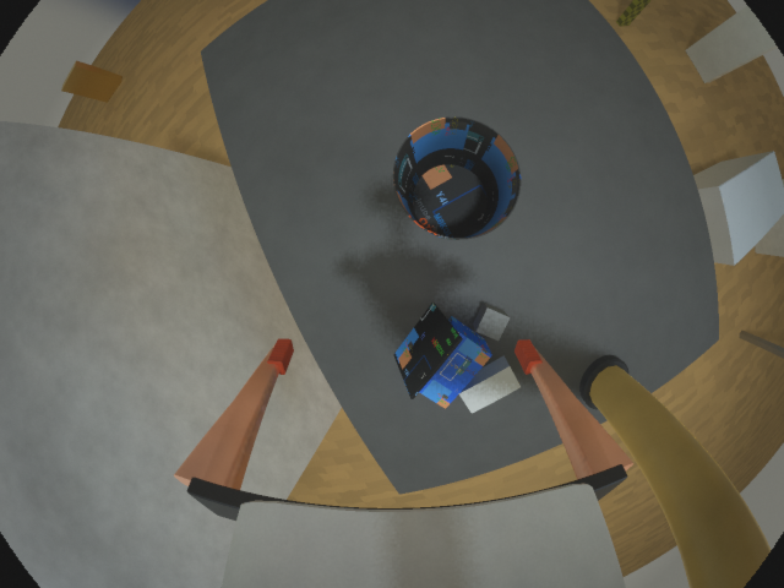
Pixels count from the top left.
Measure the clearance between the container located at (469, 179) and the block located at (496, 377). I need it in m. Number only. 0.174
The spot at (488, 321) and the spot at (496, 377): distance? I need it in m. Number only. 0.078
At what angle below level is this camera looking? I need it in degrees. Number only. 76
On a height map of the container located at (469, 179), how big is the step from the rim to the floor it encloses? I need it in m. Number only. 0.141
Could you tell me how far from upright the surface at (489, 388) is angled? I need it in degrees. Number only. 90
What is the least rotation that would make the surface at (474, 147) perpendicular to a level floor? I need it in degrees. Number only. 1
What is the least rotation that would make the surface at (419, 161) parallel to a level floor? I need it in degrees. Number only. 89
